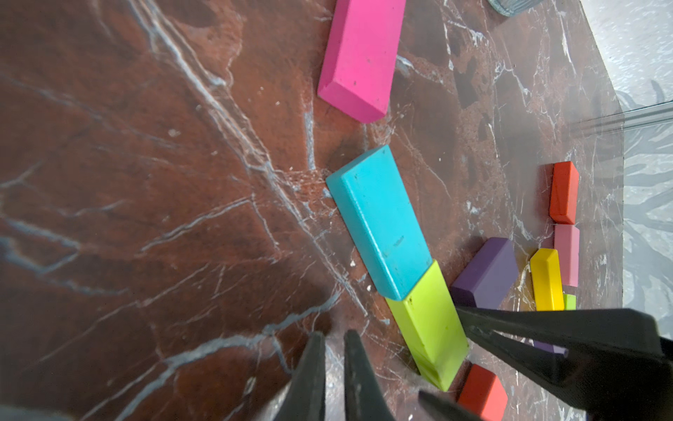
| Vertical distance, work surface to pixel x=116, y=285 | 0.000m |
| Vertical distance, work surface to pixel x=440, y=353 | 0.015m |
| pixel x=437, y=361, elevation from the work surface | 0.015m |
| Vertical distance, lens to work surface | 0.088m |
